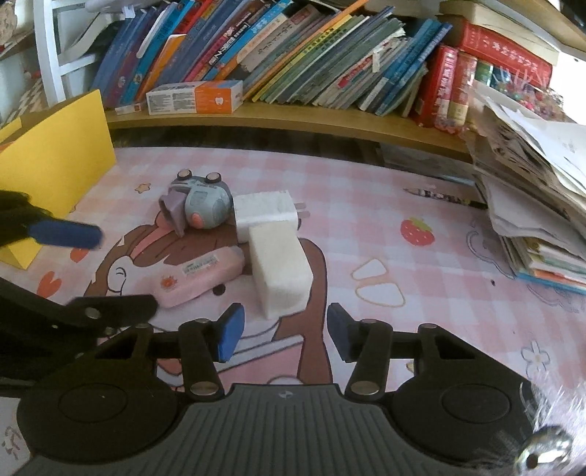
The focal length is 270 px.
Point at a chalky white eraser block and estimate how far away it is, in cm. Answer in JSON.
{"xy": [281, 270], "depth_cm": 16.2}
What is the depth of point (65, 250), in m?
0.216
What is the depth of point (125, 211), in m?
0.260
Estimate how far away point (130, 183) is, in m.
0.297
